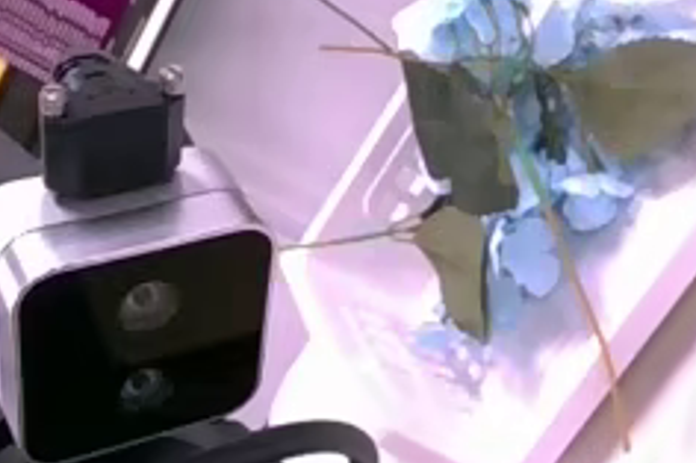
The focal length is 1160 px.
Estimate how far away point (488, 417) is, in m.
0.75
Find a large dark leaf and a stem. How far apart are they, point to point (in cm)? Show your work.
Large dark leaf: pixel (458, 134), depth ≈ 70.7 cm
Stem: pixel (561, 237), depth ≈ 73.5 cm
Difference across the image ≈ 9.6 cm
Depth difference = 73.5 - 70.7 = 2.8 cm
Straight-line distance = sqrt(difference across the image^2 + depth difference^2) = sqrt(9.6^2 + 2.8^2) = 10.0 cm
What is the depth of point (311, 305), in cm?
82.3
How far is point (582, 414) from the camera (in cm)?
65.2
